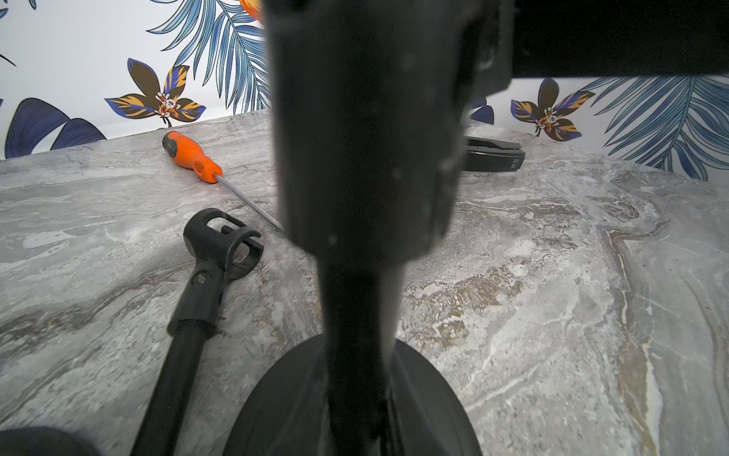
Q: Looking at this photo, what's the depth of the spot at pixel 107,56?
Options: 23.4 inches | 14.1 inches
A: 14.1 inches
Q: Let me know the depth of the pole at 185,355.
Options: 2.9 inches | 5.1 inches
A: 5.1 inches
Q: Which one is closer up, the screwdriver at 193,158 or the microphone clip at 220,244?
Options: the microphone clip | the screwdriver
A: the microphone clip
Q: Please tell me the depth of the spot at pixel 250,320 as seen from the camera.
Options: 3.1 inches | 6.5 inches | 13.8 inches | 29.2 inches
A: 6.5 inches
